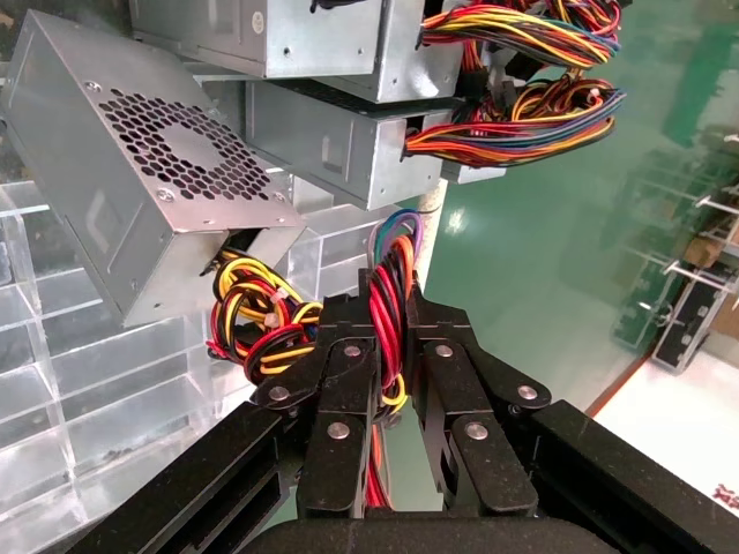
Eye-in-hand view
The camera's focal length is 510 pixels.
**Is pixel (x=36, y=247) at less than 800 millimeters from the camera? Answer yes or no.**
yes

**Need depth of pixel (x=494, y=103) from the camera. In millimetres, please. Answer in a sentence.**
The picture puts pixel (x=494, y=103) at a depth of 377 millimeters.

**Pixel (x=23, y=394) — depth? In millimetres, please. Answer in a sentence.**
The camera's distance to pixel (x=23, y=394) comes out to 377 millimeters.

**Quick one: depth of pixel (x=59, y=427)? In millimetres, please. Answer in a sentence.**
The z-distance from the camera to pixel (x=59, y=427) is 416 millimeters.

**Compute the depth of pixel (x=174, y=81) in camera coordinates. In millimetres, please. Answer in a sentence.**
Along the camera's viewing axis, pixel (x=174, y=81) is 289 millimeters out.

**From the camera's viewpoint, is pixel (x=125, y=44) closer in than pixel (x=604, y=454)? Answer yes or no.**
no

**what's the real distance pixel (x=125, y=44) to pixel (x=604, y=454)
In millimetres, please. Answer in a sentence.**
The Euclidean distance from pixel (x=125, y=44) to pixel (x=604, y=454) measures 311 millimeters.

